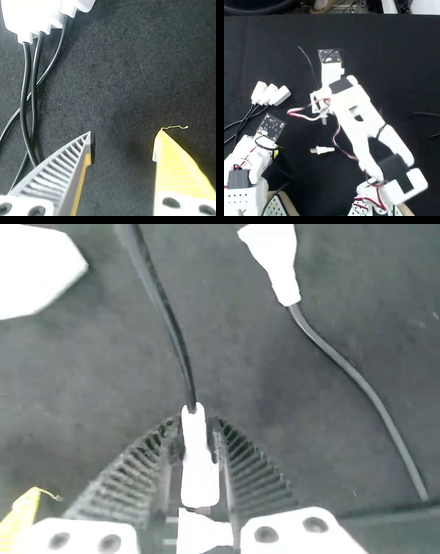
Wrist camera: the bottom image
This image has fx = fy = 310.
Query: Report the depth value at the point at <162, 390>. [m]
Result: 0.177 metres
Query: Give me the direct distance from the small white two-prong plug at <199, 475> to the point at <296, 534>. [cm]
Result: 5.8 centimetres
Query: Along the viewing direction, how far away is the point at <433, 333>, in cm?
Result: 15.4 centimetres
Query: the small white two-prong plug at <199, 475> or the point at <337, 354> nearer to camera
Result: the small white two-prong plug at <199, 475>
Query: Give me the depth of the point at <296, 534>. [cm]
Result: 7.3 centimetres
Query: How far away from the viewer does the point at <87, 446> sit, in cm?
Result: 19.2 centimetres
